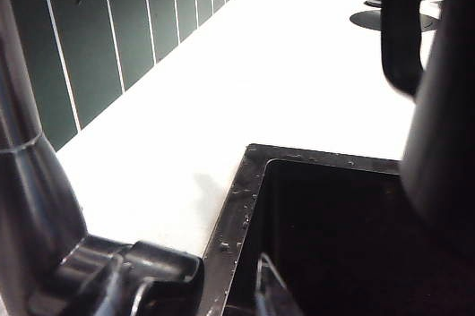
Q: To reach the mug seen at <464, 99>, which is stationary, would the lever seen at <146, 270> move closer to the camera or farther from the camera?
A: closer
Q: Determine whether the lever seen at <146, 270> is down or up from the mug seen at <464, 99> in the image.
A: down
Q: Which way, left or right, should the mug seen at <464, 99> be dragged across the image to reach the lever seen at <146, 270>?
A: left
